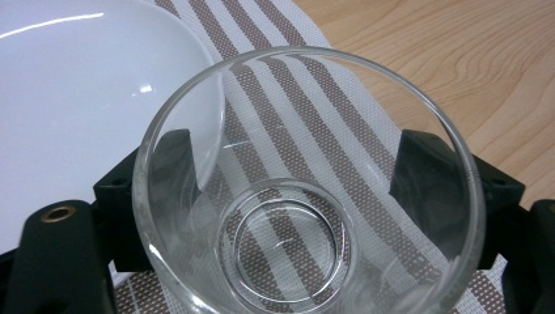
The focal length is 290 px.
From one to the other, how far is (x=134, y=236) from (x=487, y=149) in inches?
7.45

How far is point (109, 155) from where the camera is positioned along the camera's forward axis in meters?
0.155

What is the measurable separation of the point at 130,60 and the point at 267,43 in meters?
0.090

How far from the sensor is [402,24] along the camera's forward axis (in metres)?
0.215

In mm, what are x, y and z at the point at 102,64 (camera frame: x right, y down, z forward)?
(-110, -58, 178)

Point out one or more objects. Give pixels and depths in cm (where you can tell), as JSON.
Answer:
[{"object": "grey-and-white striped woven placemat", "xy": [314, 98]}, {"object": "clear round drinking glass", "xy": [308, 196]}, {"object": "round white ceramic plate", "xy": [72, 111], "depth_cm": 16.5}]

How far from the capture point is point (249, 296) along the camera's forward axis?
116 millimetres

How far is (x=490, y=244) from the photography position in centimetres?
7.5

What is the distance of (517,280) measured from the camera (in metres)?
0.068

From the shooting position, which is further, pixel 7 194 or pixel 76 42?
pixel 76 42

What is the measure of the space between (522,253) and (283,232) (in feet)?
0.287

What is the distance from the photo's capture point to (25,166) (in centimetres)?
14.9

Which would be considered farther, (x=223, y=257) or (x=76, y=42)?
(x=76, y=42)

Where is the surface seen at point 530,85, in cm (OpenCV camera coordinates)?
(17.2, -4.9, 19.2)

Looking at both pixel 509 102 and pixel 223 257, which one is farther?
pixel 509 102

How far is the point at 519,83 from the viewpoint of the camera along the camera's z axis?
0.633 feet

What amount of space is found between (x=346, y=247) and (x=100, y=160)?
135 mm

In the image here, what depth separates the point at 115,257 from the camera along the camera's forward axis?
7.8 centimetres
